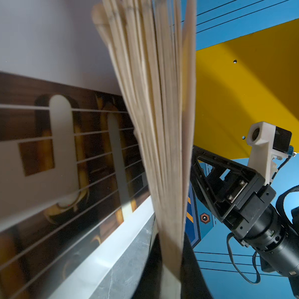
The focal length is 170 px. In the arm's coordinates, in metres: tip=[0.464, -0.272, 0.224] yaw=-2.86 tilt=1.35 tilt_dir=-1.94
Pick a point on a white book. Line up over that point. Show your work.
White book: pixel (3, 160)
Going straight down, the gripper lands at: (111, 242)
Gap right in the picture ≈ -0.068 m
Gap up in the picture ≈ 0.028 m
Picture right, in the arm's axes = (cos(yaw), sin(yaw)) = (cos(-2.86), sin(-2.86)) = (-0.961, -0.278)
Picture up, in the arm's axes = (-sin(yaw), cos(yaw)) = (0.278, -0.961)
Move = gap right × picture right + gap up × picture up = -0.068 × (-0.961, -0.278) + 0.028 × (0.278, -0.961) = (0.073, -0.008) m
New position = tip + move = (0.464, -0.272) + (0.073, -0.008) = (0.537, -0.280) m
Length of the move = √(0.073² + (-0.008)²) = 0.073 m
Already lined up (within 0.02 m)? 0.073 ≥ 0.02, so no
